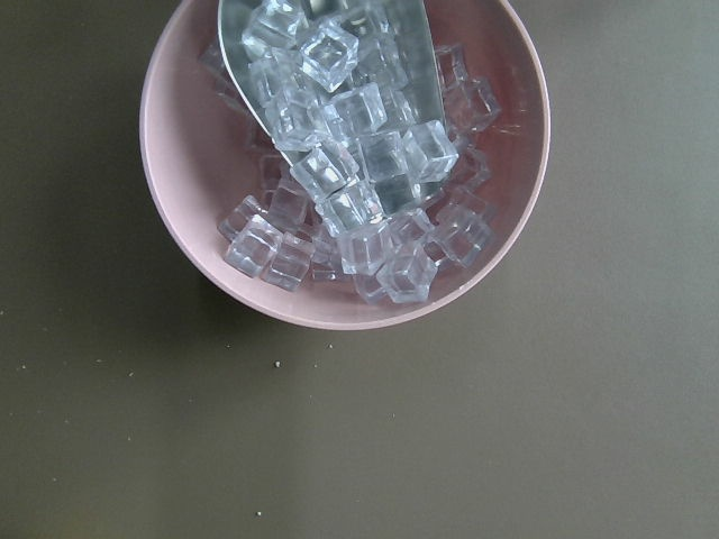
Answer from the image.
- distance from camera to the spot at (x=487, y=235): 268 mm
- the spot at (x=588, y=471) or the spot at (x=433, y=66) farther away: the spot at (x=588, y=471)
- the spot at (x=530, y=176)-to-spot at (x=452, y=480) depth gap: 88 mm
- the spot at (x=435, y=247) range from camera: 275 mm
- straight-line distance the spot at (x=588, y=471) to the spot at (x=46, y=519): 364 mm
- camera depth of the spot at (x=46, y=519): 348 mm
